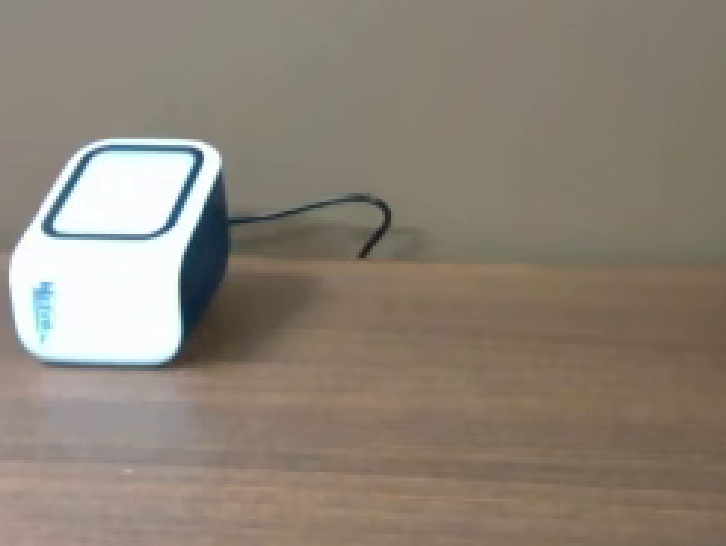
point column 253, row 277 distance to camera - 629 mm.
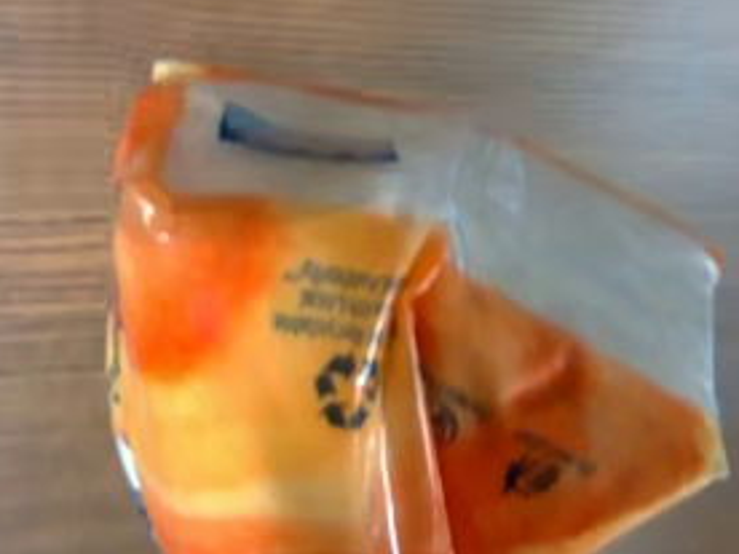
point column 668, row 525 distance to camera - 288 mm.
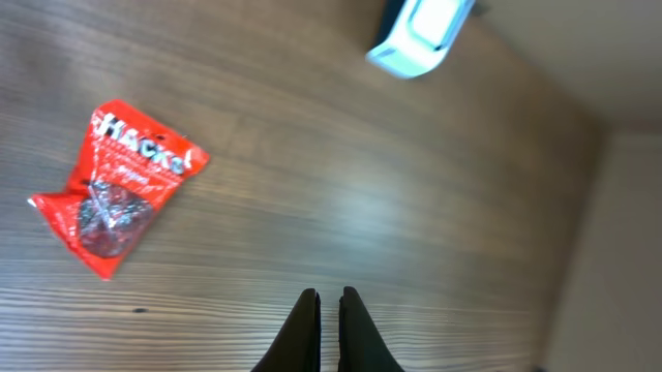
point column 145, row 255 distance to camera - 367 mm.
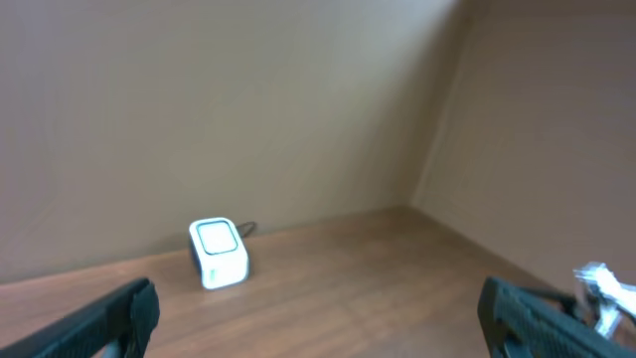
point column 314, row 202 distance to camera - 904 mm.
